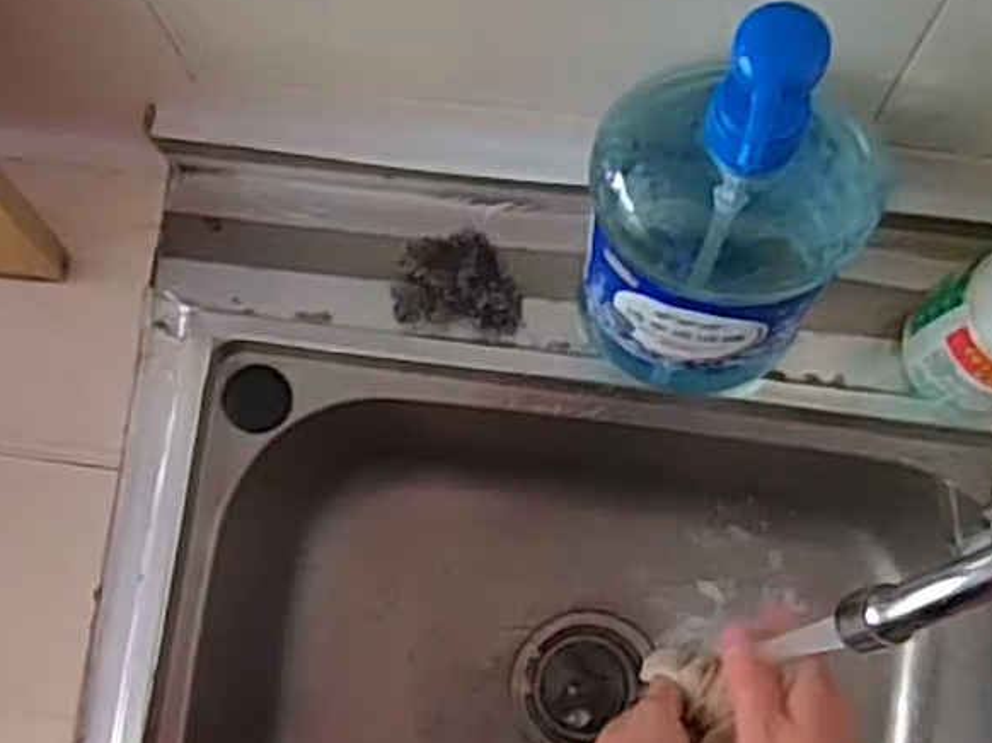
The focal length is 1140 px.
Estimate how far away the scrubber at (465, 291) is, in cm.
64.0
